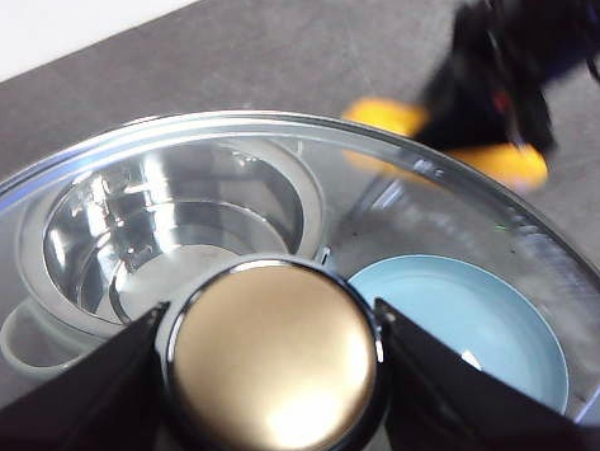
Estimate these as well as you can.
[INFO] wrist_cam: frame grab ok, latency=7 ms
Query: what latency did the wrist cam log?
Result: The wrist cam logged a latency of 7 ms.
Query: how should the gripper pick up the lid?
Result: Grip it by the round knob on top and keep it level while lifting.
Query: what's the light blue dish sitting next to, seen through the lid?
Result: a shiny metal bowl or pot
Query: Can you see whether the plate at [463, 323] or the point at [184, 416] is farther from the camera?
Result: The more distant is the plate at [463, 323].
Query: which one closer to camera, the point at [505, 151] or the point at [161, 367]?
Result: The point at [161, 367], by the look of it.
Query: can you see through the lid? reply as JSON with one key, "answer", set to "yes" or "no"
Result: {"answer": "yes"}
